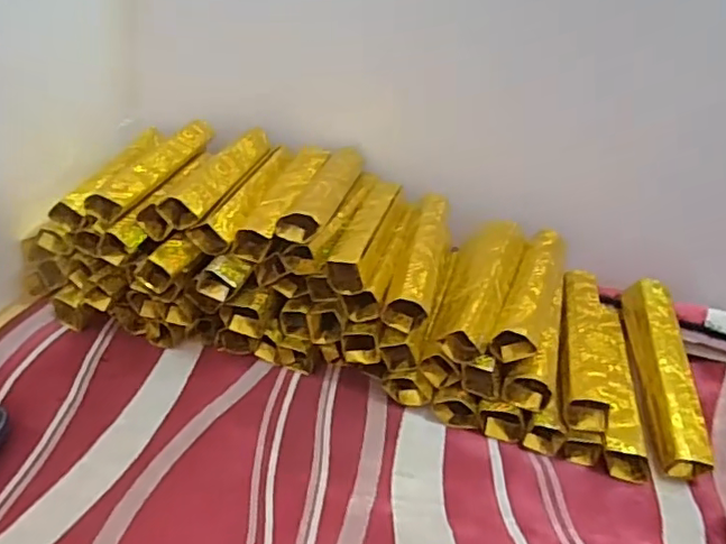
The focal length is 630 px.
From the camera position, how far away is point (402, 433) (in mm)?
365

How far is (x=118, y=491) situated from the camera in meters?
0.316

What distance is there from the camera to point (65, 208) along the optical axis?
404 mm

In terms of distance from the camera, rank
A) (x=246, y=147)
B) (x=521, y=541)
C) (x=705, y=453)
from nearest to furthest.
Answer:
(x=521, y=541) → (x=705, y=453) → (x=246, y=147)

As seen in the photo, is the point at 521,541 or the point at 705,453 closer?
the point at 521,541

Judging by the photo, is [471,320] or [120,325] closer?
[471,320]

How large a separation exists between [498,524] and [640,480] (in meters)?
0.087

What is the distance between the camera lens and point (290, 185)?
1.377ft

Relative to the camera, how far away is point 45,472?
31.9 cm

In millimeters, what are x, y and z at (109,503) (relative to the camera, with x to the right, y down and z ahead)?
(-128, 116, 309)

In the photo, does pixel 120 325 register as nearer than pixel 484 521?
No

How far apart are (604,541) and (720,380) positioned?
0.527 ft

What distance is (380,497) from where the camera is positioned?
32.4 centimetres

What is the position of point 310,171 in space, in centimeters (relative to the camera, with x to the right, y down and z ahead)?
(-3.8, -7.1, 44.0)

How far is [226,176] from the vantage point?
1.327 feet

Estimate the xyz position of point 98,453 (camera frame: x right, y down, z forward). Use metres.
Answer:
(-0.145, 0.099, 0.334)

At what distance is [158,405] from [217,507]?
3.26 inches

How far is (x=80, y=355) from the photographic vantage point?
396mm

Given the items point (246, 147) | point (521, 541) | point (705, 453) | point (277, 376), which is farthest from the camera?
point (246, 147)

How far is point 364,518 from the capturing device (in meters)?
0.311

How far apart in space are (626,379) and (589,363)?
0.039 metres

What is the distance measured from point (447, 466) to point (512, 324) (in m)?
0.085

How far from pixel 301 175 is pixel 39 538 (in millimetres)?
266
